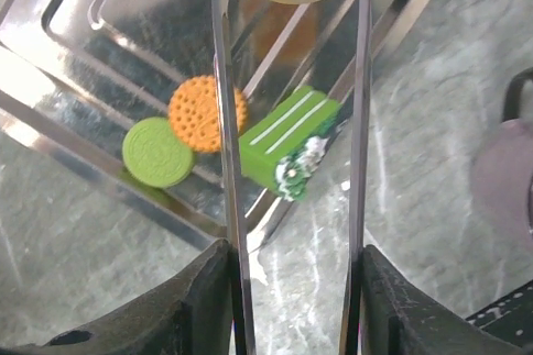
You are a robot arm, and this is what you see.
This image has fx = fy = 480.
The green striped block — depth? A rough figure will do.
=> 11 inches
1 inch wide hole, the green striped block pass or not
Yes or no?
=> No
Work out how far the green round sandwich biscuit is from the camera's viewpoint. A rough figure will do.
=> 12 inches
